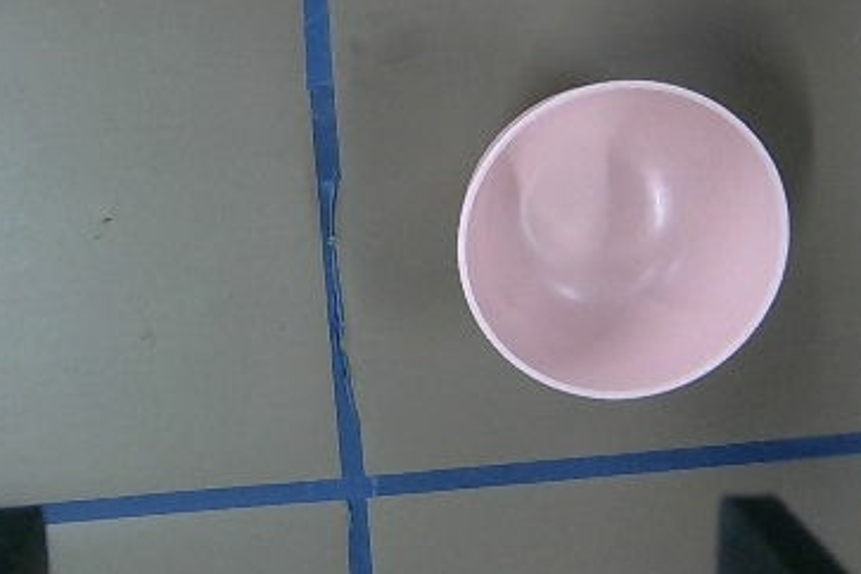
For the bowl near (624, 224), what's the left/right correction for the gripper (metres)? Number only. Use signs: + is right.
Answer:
+0.121
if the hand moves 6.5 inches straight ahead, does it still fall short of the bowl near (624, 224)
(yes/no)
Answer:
yes
